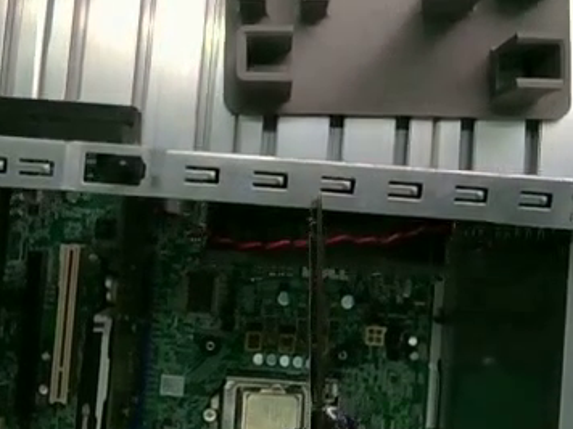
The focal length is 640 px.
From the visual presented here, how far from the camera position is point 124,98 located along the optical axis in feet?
1.23

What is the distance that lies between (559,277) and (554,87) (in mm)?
151

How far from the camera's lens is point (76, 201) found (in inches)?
14.14

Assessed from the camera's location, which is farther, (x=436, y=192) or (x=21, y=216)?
(x=21, y=216)

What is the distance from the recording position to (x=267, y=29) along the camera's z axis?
337 mm

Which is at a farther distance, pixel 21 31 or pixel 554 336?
pixel 21 31

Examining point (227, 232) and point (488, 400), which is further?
point (227, 232)

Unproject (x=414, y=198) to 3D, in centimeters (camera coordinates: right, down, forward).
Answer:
(4.2, -0.5, 21.0)

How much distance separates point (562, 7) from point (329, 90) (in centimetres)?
15.1

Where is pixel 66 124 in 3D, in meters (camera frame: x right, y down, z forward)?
(-0.080, -0.033, 0.231)

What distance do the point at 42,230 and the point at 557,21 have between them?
326 millimetres

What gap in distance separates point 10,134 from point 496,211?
0.558ft

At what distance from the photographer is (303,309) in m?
0.36

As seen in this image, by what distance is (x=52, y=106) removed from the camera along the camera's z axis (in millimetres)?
239

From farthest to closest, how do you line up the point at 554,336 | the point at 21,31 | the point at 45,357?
the point at 21,31 > the point at 45,357 > the point at 554,336

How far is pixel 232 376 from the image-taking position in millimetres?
355

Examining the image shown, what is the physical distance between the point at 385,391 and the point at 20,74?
28.2 centimetres

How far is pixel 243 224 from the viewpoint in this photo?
14.15 inches

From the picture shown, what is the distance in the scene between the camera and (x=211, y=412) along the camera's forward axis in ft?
1.17

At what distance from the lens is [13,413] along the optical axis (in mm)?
352

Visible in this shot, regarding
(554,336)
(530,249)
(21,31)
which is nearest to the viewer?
(554,336)

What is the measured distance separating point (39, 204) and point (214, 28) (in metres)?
0.14

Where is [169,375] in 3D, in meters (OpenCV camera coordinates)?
(-0.066, 0.090, 0.359)
